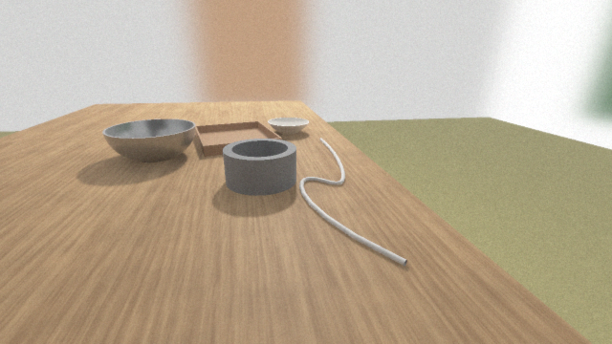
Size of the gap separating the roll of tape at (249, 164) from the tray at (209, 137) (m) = 0.09 meters
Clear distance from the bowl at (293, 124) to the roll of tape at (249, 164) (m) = 0.18 meters
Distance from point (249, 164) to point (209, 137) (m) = 0.30 meters
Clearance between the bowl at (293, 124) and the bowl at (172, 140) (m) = 0.17 meters
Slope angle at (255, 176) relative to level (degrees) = 90 deg
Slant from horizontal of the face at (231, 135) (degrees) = 1 deg
